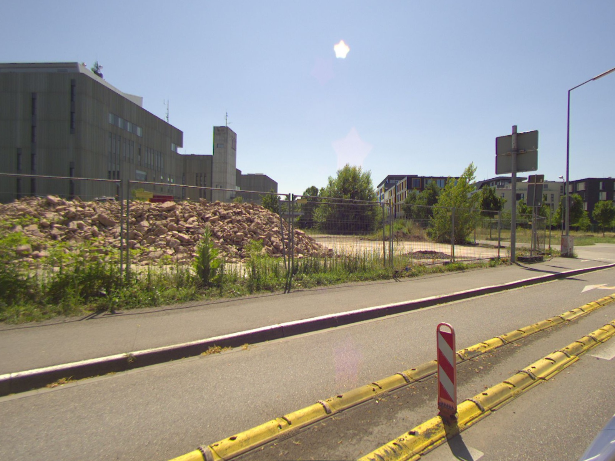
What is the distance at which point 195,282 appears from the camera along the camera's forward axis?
729 cm

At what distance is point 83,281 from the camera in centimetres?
622

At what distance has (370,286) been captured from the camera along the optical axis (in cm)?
870

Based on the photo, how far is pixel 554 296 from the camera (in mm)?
8555

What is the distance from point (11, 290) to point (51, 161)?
222ft

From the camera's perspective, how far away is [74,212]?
14.3 metres

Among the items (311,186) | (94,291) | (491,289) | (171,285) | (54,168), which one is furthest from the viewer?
(54,168)

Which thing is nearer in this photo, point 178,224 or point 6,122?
point 178,224

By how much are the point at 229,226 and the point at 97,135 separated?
6188 cm

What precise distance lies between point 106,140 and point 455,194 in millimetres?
61303

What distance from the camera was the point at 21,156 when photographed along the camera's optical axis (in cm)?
6210

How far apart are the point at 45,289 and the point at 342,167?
4619 centimetres

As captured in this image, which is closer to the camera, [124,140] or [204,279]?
[204,279]

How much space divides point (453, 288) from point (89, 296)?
7.30 m

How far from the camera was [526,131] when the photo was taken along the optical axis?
46.8 feet

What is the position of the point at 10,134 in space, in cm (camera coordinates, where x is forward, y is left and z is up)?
(6237, 4732, 1481)

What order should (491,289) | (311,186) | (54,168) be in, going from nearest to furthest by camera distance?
(491,289)
(311,186)
(54,168)

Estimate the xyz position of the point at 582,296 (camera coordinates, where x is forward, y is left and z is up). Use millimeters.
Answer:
(8357, -6157, -1431)

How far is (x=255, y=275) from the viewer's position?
816 centimetres

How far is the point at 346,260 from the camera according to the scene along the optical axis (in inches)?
389

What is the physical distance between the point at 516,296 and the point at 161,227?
11.5 meters

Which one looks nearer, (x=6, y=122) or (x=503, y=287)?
(x=503, y=287)

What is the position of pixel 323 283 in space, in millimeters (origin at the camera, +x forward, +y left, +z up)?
(8632, -364, -1149)
